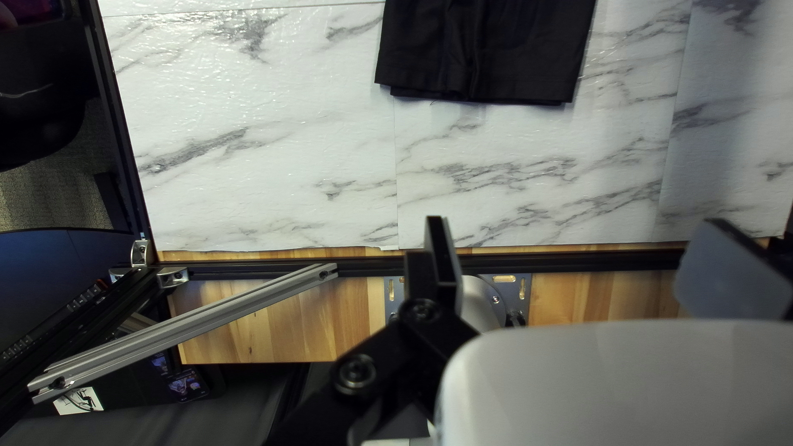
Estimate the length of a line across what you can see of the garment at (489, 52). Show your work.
Real size ≈ 20.8 cm
Endpoints: (379, 52), (583, 52)
Size in the image = 583 − 379 = 204 px
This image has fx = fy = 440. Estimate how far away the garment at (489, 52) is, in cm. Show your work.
Distance = focal length × real size / size in the image = 440 × 20.8 / 204 = 44.9 cm
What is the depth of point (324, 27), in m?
0.458
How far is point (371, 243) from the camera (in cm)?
53.9
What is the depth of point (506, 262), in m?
0.537
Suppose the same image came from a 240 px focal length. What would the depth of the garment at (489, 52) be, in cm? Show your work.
Distance = focal length × real size / size in the image = 240 × 20.8 / 204 = 24.5 cm
